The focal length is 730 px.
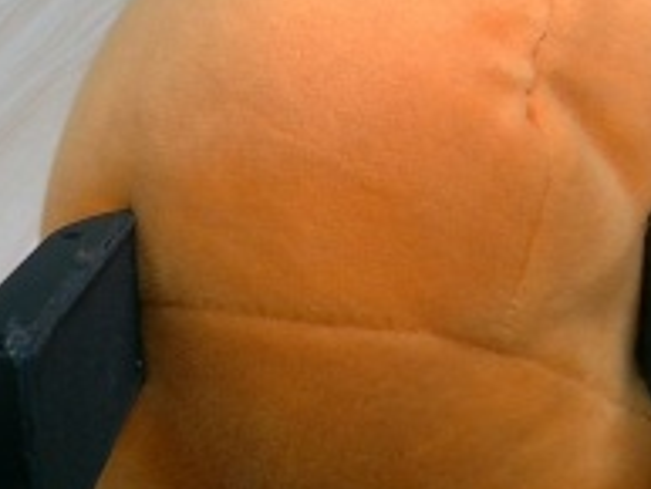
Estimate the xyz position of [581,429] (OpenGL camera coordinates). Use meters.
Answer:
(0.029, -0.021, -0.083)

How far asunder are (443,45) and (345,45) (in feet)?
0.035

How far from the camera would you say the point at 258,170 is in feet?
0.269

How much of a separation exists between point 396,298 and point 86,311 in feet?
0.107

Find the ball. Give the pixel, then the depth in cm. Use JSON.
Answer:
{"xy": [419, 190], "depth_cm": 7.9}

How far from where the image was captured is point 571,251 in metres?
0.081

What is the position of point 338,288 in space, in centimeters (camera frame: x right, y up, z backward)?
(0.1, -0.5, -8.2)

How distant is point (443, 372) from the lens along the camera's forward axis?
0.081 meters

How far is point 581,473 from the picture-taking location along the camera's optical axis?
83 millimetres

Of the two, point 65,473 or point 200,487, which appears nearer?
point 65,473

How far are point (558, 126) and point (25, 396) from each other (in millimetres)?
60

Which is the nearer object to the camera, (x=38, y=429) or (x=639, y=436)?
(x=38, y=429)

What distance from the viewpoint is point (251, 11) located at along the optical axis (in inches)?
3.28

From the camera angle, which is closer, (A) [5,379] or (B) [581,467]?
(A) [5,379]

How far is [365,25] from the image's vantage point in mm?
80

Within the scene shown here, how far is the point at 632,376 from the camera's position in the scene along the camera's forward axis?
88 mm

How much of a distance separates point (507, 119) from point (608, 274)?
0.88 inches

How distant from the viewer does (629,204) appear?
85 millimetres
